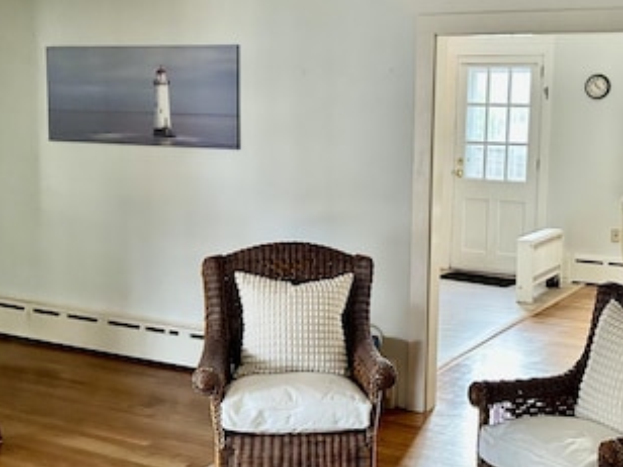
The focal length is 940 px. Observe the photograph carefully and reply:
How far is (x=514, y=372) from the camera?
17.8ft

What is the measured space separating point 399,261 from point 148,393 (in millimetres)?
1489

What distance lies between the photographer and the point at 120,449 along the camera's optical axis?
415 cm

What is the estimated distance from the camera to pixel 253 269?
3.72 meters

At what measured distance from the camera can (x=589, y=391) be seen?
296 centimetres

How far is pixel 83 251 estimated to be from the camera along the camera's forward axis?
18.9 ft

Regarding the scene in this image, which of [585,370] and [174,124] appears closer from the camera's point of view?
[585,370]

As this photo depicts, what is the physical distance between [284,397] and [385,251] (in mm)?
1635

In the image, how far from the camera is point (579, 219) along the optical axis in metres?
7.95

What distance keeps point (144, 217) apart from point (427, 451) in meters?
2.28

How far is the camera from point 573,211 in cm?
796

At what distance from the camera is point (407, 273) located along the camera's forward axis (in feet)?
15.3

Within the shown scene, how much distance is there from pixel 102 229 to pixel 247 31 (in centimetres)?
155

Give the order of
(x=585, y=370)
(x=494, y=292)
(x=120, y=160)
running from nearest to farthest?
(x=585, y=370) → (x=120, y=160) → (x=494, y=292)

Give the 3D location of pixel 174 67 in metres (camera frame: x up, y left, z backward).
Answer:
(0.93, 0.76, -5.26)

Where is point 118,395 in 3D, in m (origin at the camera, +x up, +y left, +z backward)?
(-0.83, 0.99, -4.93)

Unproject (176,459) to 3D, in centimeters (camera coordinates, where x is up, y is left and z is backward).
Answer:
(-96, 56, -402)

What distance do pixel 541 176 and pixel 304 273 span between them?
4827mm

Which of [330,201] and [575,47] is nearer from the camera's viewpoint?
[330,201]

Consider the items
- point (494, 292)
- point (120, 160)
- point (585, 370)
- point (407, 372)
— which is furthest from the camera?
point (494, 292)

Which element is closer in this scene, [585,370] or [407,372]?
[585,370]

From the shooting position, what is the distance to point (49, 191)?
5.83m

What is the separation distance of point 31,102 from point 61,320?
1350 mm
